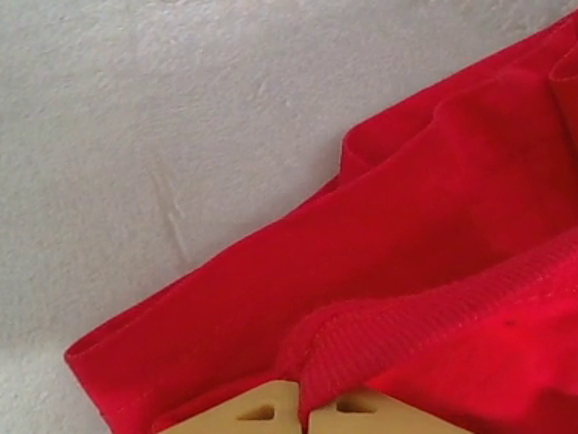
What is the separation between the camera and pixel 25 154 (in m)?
0.120

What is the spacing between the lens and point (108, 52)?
0.123 meters

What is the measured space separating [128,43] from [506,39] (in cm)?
9.2

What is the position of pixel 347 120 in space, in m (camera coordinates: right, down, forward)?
(0.013, -0.022, 0.137)

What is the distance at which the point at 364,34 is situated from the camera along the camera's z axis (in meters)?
0.138

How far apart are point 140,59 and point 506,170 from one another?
0.088 m

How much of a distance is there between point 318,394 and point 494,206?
0.248ft

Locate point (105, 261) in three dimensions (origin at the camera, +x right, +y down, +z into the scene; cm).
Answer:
(-3.8, 0.9, 12.4)

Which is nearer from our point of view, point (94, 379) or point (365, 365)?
point (365, 365)

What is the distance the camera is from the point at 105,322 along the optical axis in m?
0.124

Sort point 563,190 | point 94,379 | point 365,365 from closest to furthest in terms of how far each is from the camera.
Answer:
point 365,365 < point 94,379 < point 563,190

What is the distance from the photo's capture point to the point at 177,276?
5.04 inches

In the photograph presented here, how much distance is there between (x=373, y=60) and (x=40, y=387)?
0.101 m

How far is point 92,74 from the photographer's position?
0.403ft

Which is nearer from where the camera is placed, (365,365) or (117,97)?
(365,365)

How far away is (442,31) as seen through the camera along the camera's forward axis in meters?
0.143

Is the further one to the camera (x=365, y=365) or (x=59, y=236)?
(x=59, y=236)

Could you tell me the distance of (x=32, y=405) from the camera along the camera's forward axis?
0.399 feet

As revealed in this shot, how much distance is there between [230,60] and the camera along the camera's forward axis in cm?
13.0

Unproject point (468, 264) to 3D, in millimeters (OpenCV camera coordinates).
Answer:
(41, 11, 136)

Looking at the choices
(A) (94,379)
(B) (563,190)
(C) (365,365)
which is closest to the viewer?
(C) (365,365)

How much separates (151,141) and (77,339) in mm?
43

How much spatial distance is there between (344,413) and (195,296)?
50 mm
